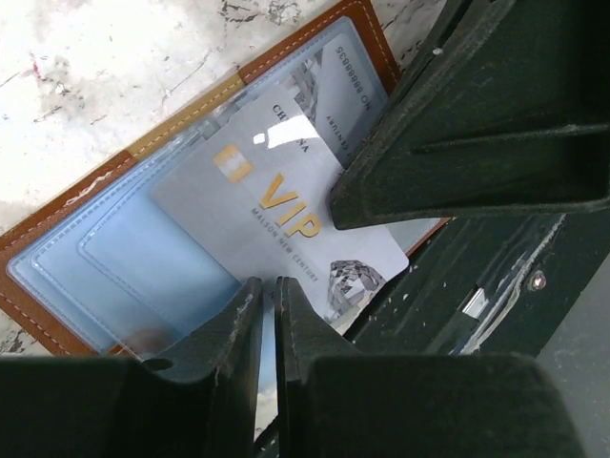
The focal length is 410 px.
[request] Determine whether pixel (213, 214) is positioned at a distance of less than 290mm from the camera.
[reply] yep
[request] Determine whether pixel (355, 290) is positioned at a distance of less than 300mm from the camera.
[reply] yep
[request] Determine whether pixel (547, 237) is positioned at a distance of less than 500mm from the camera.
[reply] yep
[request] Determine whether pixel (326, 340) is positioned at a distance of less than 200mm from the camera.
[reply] yep
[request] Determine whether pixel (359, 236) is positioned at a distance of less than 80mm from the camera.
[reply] nope
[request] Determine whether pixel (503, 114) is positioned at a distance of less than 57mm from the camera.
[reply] nope
